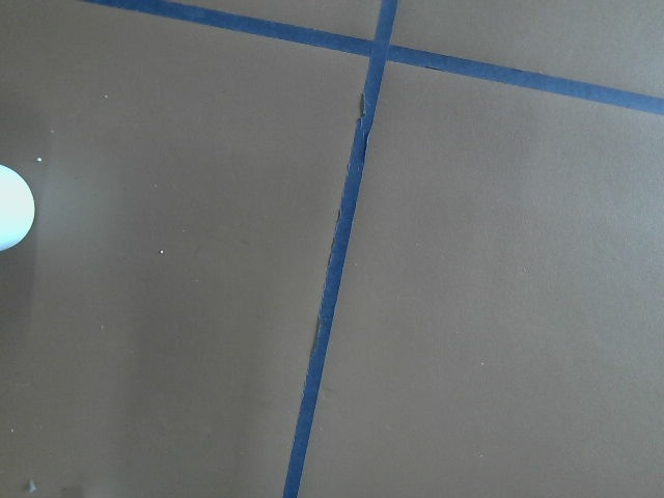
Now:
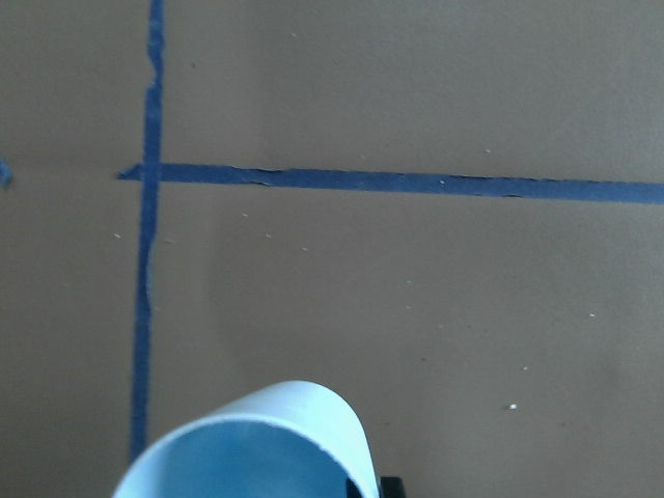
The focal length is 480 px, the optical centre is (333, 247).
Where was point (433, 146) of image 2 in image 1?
out of view
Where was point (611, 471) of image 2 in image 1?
[110, 218]
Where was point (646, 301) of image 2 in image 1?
[149, 91]
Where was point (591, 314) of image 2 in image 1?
[107, 96]
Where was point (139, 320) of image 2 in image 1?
out of view
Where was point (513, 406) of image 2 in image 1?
[41, 159]
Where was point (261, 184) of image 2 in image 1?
out of view
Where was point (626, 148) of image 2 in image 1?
out of view
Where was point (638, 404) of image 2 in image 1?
[134, 169]
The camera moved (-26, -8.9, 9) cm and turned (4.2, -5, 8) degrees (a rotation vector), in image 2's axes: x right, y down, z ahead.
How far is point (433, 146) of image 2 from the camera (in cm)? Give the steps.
Same point in image 1: out of view, so can't triangulate
Depth ≈ 24.7 cm
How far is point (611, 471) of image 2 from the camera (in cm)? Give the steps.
Same point in image 1: (110, 218)
Lens distortion: small
Corrected for the turn = (110, 218) rotated by (-4.2, 5, -8) degrees = (159, 281)
Shift in x = 159 − 611 = -452 px
Pixels from centre = 159 − 333 = -174 px
Depth = (focal length × move right − pixels from centre × move ahead) / shift = (480 × (-26) − (-174) × 9) / (-452) = (-12480 − (-1566)) / (-452) = -10914 / (-452) = 24.1 cm
